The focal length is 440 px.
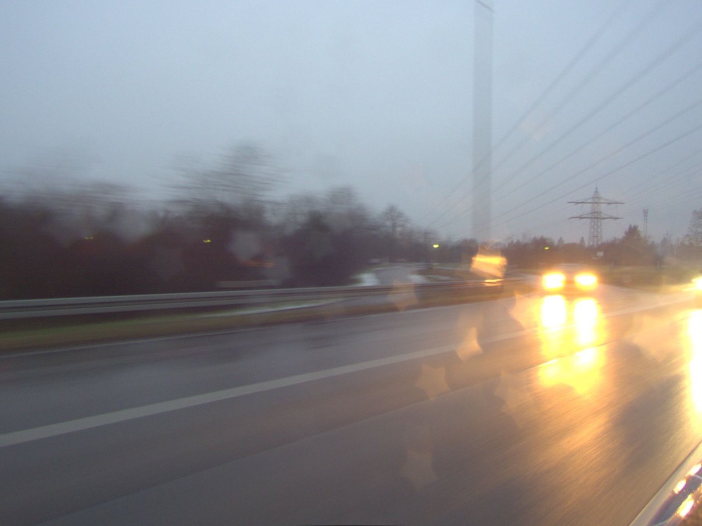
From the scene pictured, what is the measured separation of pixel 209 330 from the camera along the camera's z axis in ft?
29.9

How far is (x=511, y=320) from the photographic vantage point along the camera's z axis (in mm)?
10953

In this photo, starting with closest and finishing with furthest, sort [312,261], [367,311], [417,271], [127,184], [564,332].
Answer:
1. [564,332]
2. [367,311]
3. [127,184]
4. [312,261]
5. [417,271]

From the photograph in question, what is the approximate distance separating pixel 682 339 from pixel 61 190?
21440 millimetres

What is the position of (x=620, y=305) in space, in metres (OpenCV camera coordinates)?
(9.11, 1.37, 14.71)

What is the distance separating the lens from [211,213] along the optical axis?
2194cm

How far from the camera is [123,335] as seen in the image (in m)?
8.24

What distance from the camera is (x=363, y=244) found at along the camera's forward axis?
193 ft

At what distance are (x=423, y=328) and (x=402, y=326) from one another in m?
0.55

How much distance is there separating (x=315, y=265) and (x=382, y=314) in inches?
535

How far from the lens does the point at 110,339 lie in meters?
7.96

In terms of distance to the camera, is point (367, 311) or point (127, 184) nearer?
point (367, 311)

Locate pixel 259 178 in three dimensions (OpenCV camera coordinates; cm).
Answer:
(-568, -505, 2703)

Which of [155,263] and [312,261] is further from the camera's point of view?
[312,261]

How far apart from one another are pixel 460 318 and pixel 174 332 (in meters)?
6.71

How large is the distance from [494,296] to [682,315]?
21.4 ft

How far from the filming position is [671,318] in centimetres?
1128

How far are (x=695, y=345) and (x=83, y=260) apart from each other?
56.8 ft

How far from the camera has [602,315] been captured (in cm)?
1181

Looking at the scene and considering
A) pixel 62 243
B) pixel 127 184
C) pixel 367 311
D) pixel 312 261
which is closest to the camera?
pixel 367 311

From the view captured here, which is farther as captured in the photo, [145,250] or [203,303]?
[145,250]

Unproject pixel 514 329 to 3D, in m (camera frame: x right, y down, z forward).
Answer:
(3.50, 1.36, 9.32)

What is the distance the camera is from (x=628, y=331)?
9.17m
